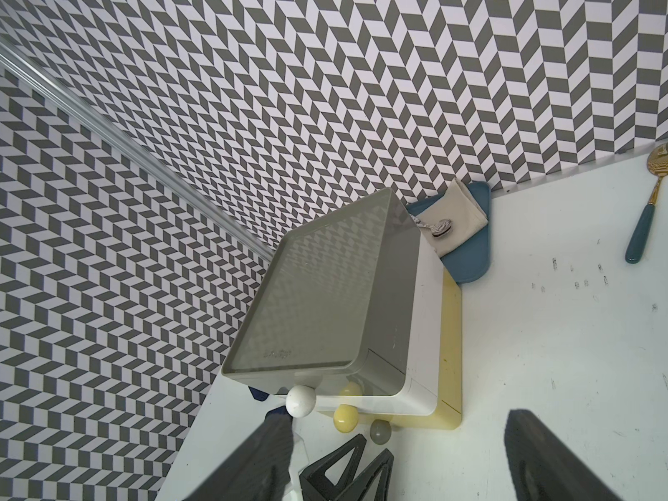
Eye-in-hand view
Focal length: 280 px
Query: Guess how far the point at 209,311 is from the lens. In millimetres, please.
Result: Maybe 829 millimetres.
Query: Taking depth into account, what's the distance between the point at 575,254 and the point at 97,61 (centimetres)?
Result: That's roughly 86.8 centimetres.
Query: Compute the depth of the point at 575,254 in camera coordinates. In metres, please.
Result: Estimated at 0.330 metres.
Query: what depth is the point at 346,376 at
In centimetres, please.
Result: Roughly 22.2 centimetres from the viewpoint.
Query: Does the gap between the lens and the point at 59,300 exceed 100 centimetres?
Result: No
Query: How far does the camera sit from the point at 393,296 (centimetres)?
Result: 25.9 centimetres or so.
